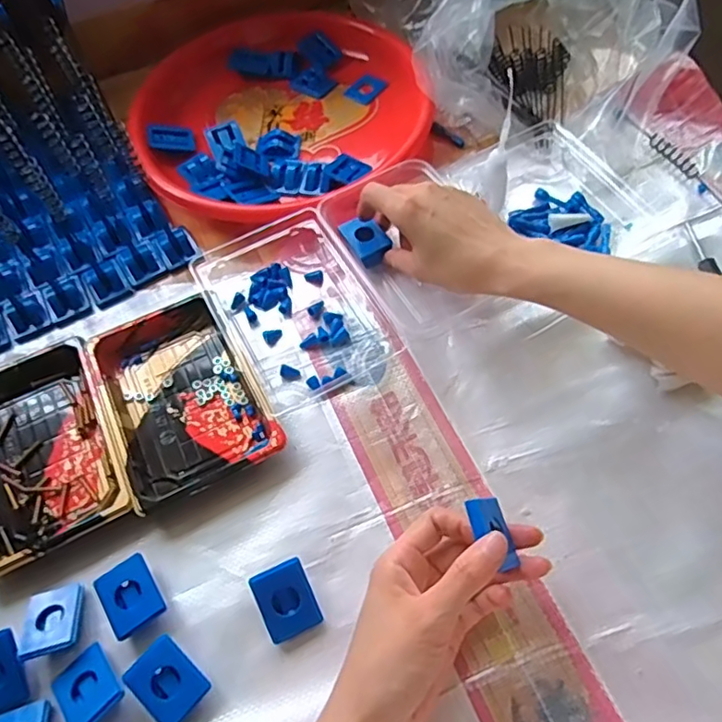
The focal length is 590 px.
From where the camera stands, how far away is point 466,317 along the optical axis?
0.484 metres

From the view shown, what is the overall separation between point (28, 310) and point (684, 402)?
54.2cm

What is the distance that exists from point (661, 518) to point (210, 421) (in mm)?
327

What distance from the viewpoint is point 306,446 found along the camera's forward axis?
44.2cm

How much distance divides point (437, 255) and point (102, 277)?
30.0cm

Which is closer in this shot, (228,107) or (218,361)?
(218,361)

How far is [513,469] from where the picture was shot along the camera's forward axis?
41.6 centimetres

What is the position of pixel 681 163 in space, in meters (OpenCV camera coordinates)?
(0.301, -0.185, 0.553)

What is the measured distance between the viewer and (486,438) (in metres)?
0.431

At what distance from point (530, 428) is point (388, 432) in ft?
0.342

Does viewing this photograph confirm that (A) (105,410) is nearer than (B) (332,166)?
Yes

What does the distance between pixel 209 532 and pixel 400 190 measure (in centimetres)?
28.8

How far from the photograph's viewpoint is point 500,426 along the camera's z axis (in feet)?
1.428

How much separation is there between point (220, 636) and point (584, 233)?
427 millimetres

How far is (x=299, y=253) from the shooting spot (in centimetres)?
53.6

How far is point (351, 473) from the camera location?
1.401ft

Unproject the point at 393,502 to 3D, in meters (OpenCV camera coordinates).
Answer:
(0.023, 0.099, 0.413)

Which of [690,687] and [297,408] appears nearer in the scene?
[690,687]

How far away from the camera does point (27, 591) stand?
395mm

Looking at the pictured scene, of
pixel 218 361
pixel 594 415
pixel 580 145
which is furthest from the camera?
pixel 580 145

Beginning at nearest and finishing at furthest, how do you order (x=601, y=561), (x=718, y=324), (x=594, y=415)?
(x=718, y=324), (x=601, y=561), (x=594, y=415)

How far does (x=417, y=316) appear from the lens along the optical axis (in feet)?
1.614

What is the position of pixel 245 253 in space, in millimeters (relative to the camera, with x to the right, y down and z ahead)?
(-107, -99, 545)
